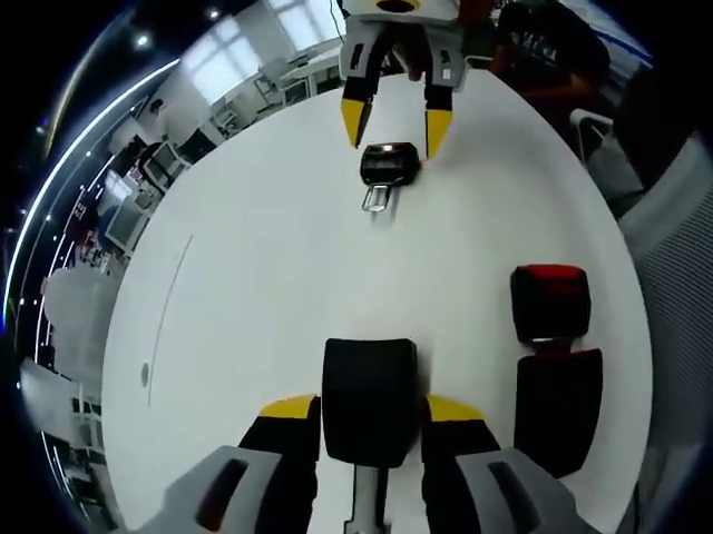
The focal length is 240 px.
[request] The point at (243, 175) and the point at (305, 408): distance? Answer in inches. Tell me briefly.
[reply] approx 16.1 in
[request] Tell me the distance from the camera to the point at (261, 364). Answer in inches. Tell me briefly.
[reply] That's 7.0 in.
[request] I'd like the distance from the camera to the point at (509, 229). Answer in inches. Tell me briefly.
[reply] Roughly 6.3 in from the viewpoint.
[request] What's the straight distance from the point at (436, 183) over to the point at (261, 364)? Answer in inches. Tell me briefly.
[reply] Close to 8.9 in.
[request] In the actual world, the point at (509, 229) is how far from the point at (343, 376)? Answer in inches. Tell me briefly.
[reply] About 6.4 in, straight-line.
